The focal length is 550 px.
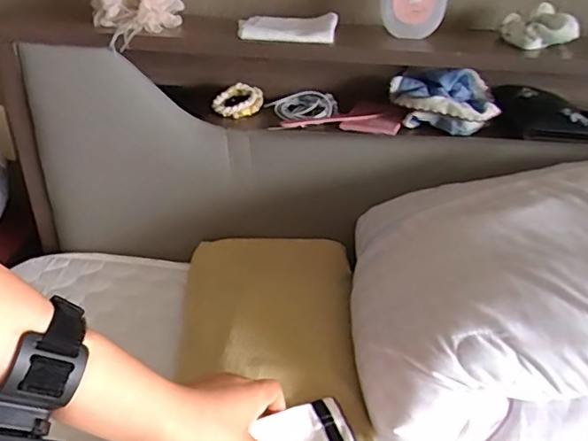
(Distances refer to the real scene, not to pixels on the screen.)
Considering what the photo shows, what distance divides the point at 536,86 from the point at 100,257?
58.3 centimetres

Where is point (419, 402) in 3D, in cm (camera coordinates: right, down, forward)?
(9.4, 13.7, 41.4)

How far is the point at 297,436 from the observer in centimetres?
44.3

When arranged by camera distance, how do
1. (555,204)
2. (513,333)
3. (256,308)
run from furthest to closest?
(256,308) > (555,204) > (513,333)

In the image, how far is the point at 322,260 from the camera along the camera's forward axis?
2.129 feet

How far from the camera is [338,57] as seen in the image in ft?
1.934

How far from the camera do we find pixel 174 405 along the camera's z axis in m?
0.334

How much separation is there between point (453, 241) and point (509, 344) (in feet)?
0.336

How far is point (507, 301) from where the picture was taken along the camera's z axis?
0.417 metres

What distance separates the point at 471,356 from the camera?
40.7cm

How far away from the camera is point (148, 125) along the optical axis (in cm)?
59.1

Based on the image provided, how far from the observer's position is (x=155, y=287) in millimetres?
646

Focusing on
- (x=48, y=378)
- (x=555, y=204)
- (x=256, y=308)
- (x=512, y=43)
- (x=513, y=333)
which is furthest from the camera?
(x=512, y=43)

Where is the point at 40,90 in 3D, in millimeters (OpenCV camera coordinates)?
(-267, -137, 582)

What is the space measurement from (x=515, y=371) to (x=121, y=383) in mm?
277

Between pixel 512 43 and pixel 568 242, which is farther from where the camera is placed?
pixel 512 43

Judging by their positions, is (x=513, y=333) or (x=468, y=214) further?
(x=468, y=214)

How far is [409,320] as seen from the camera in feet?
1.432

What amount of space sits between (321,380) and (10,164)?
1.923 feet

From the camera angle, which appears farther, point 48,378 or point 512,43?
point 512,43

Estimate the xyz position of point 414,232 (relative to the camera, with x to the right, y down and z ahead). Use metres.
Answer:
(0.113, 0.011, 0.515)

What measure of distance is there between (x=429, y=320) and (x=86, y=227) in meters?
0.427

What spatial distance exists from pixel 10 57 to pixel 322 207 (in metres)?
0.379
